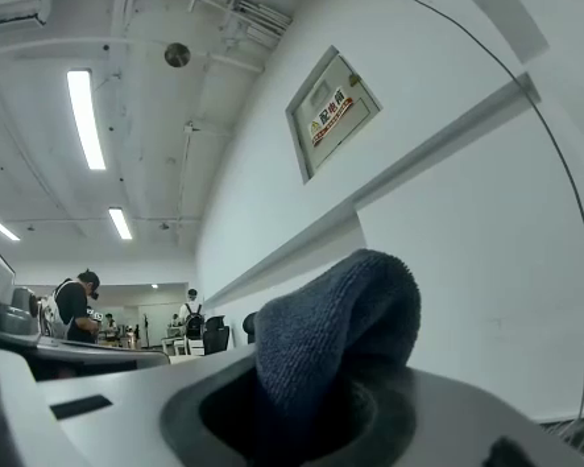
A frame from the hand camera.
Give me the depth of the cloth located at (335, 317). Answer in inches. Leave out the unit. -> 2.7
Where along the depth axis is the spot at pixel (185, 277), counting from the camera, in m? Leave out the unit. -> 4.602
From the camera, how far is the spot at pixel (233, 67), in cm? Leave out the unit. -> 149.1
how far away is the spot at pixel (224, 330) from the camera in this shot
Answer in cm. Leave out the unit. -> 247.4
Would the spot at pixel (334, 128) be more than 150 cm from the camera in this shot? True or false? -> false
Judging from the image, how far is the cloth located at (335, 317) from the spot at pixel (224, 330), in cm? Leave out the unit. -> 288.9
